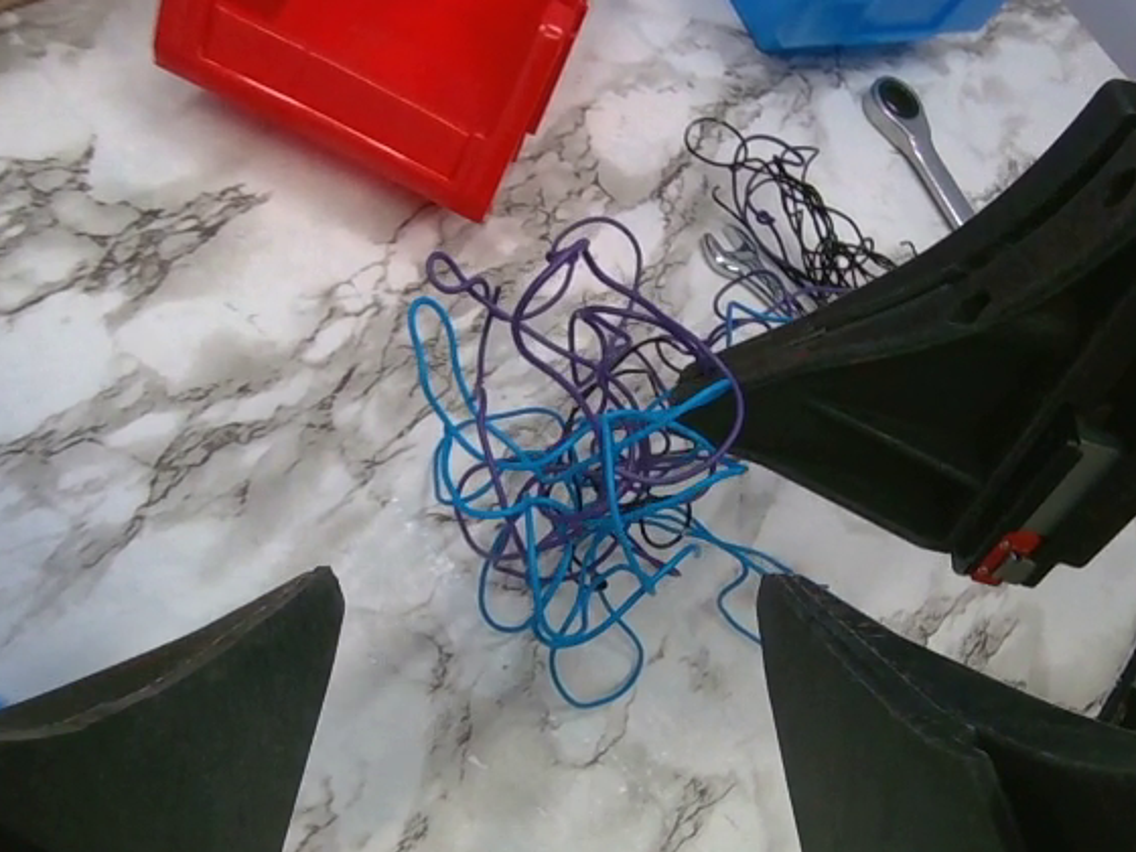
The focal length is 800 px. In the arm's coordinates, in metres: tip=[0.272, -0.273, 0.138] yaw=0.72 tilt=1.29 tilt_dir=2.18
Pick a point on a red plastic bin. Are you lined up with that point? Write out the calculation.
Red plastic bin: pixel (400, 102)
Where the gripper would land if lowered vertically: (439, 690)
Offset right in the image: about -0.036 m
Offset up in the image: about 0.185 m
Image right, in the arm's axes = (cos(yaw), sin(yaw)) = (cos(0.72), sin(0.72)) = (0.752, 0.659)
Image up, in the arm's axes = (-sin(yaw), cos(yaw)) = (-0.659, 0.752)
Move = offset right * image right + offset up * image up = -0.036 * (0.752, 0.659) + 0.185 * (-0.659, 0.752) = (-0.149, 0.115) m
Target = tip + move = (0.272, -0.273) + (-0.149, 0.115) = (0.123, -0.158) m
Length of the move = sqrt((-0.149)^2 + 0.115^2) = 0.188 m
Lined up (within 0.02 m)? 0.188 >= 0.02, so no
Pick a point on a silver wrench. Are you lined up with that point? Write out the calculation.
Silver wrench: pixel (891, 106)
Where the gripper would land if lowered vertically: (439, 690)
Offset right in the image: about 0.215 m
Offset up in the image: about 0.313 m
Image right, in the arm's axes = (cos(yaw), sin(yaw)) = (cos(0.72), sin(0.72)) = (0.752, 0.659)
Image up, in the arm's axes = (-sin(yaw), cos(yaw)) = (-0.659, 0.752)
Move = offset right * image right + offset up * image up = 0.215 * (0.752, 0.659) + 0.313 * (-0.659, 0.752) = (-0.045, 0.377) m
Target = tip + move = (0.272, -0.273) + (-0.045, 0.377) = (0.227, 0.104) m
Length of the move = sqrt((-0.045)^2 + 0.377^2) = 0.380 m
Lined up (within 0.02 m)? 0.380 >= 0.02, so no
